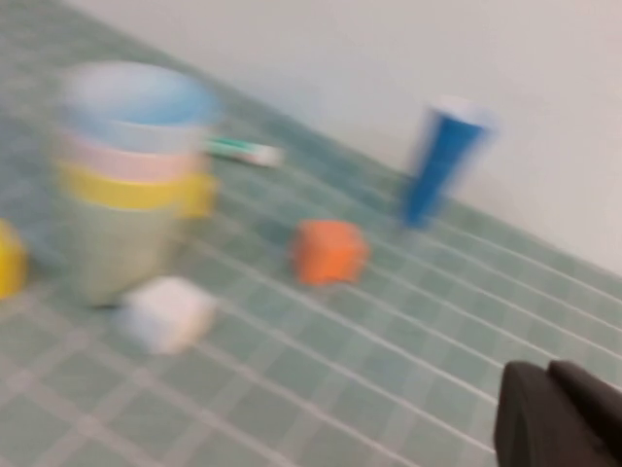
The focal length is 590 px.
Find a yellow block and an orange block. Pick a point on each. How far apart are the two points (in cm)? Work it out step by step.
Yellow block: pixel (16, 277), depth ≈ 36.6 cm
Orange block: pixel (328, 247), depth ≈ 42.5 cm
Difference in the image plane ≈ 19.7 cm
Depth difference = 42.5 - 36.6 = 5.9 cm
Straight-line distance = √(difference in the image plane² + depth difference²) = √(19.7² + 5.9²) = 20.6 cm
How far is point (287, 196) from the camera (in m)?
0.513
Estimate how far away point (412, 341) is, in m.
0.404
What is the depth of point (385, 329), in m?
0.406
